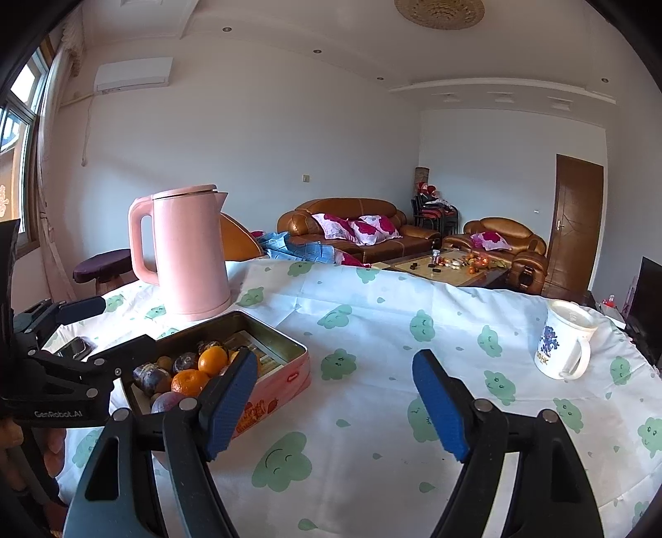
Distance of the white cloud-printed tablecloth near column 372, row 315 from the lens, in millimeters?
429 millimeters
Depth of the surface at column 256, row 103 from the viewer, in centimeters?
216.9 centimeters
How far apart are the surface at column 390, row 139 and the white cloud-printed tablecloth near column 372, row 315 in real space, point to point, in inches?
162.3 inches
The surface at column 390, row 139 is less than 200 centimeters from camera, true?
nope
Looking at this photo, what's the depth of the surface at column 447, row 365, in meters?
0.311 meters
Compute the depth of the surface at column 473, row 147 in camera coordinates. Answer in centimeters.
340.3 centimeters
